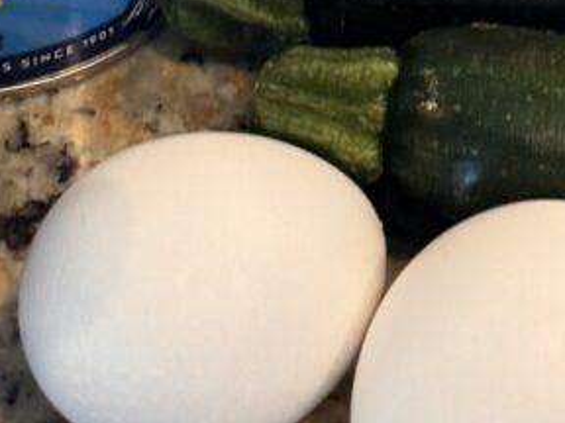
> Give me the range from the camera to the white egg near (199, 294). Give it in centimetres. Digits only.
47.6
